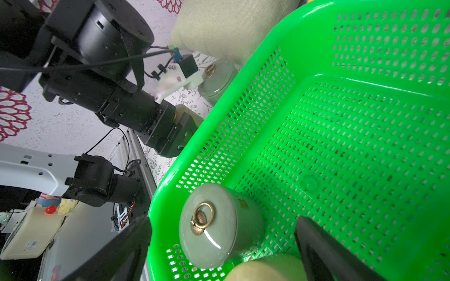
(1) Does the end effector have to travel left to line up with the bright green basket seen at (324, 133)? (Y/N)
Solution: N
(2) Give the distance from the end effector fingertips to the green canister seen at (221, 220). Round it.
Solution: 7 cm
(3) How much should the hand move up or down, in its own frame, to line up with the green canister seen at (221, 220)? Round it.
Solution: 5 cm down
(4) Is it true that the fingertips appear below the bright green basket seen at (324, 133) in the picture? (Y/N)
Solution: Y
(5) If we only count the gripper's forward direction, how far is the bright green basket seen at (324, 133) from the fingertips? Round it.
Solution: 14 cm
